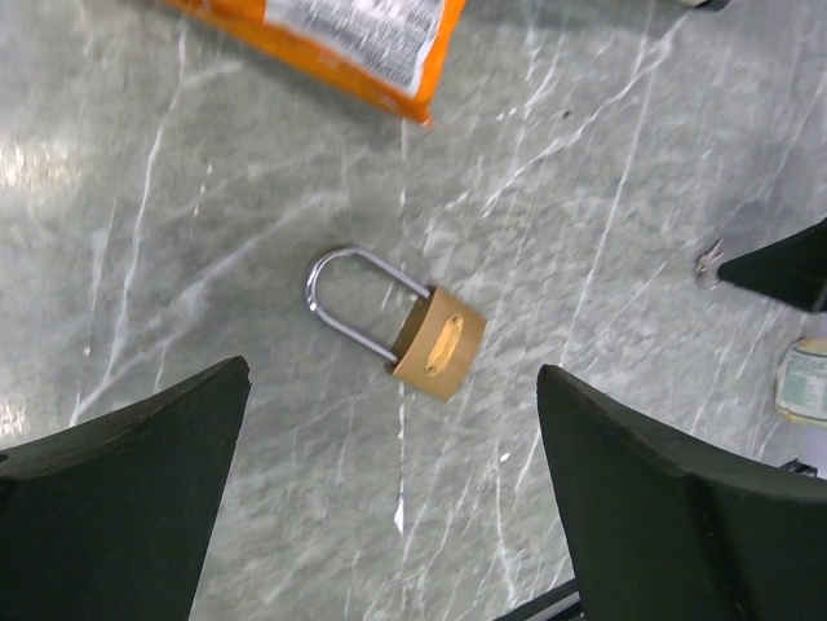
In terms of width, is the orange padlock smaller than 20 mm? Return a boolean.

false

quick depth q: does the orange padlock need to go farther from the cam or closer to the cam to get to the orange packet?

closer

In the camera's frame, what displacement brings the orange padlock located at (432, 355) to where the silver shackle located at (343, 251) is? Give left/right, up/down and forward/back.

left: 47 mm, up: 56 mm, back: 25 mm

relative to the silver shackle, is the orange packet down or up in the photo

up

